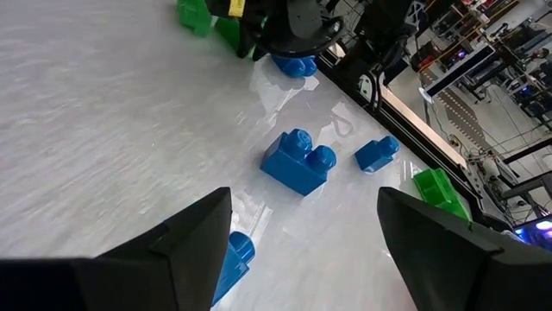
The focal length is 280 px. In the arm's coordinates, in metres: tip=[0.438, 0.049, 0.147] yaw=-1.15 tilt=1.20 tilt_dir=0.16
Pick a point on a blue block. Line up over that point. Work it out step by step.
Blue block: at (297, 162)
Where the gripper would land: (177, 298)
Offset right in the picture ≈ 0.078 m
Offset up in the picture ≈ 0.130 m
Picture right, in the arm's axes = (cos(yaw), sin(yaw)) = (cos(-1.15), sin(-1.15)) = (0.408, -0.913)
Picture up, in the arm's axes = (-sin(yaw), cos(yaw)) = (0.913, 0.408)
Move = offset right · picture right + offset up · picture up = 0.078 · (0.408, -0.913) + 0.130 · (0.913, 0.408) = (0.151, -0.018) m
New position = tip + move = (0.438, 0.049) + (0.151, -0.018) = (0.589, 0.031) m
Length of the move = √(0.151² + (-0.018)²) = 0.152 m
Lined up before the move (within 0.02 m)? 0.152 ≥ 0.02, so no
